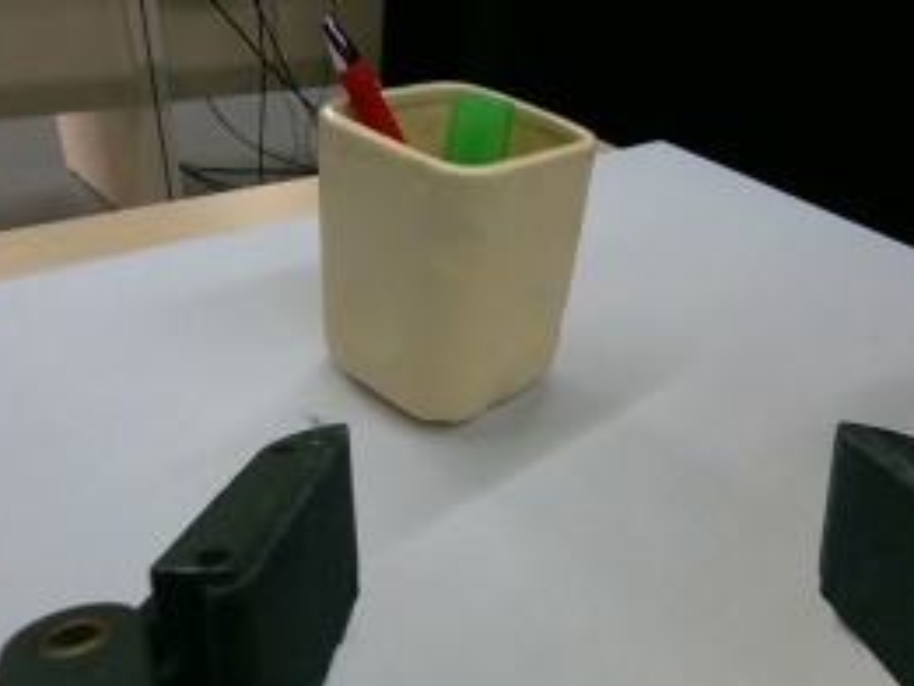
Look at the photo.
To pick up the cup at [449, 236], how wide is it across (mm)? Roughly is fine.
97

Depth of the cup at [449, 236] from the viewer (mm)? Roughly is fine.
254

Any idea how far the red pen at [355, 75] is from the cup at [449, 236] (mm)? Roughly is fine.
69

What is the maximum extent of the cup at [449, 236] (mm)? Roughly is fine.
141

